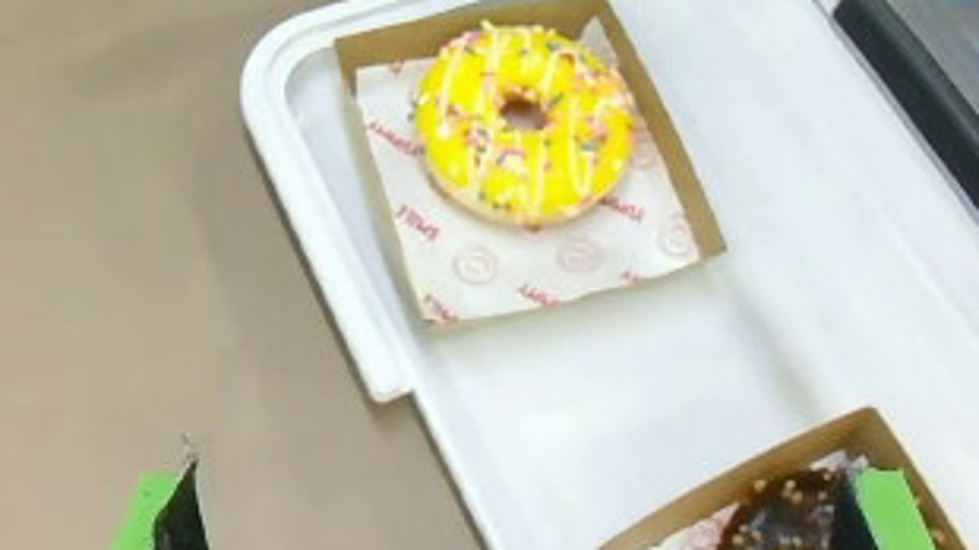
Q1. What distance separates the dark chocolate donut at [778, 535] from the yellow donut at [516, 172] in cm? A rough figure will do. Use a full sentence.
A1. In the real scene, the dark chocolate donut at [778, 535] and the yellow donut at [516, 172] are separated by 18 cm, point to point.

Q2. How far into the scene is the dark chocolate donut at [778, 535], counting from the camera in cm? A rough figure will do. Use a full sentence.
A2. Seen from the camera, the dark chocolate donut at [778, 535] lies at a depth of 39 cm.

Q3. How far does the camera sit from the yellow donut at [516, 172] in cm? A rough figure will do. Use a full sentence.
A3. The distance between the lens and the yellow donut at [516, 172] is 46 cm.

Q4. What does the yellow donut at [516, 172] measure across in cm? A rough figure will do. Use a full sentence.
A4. The span of the yellow donut at [516, 172] from edge to edge is 9 cm.

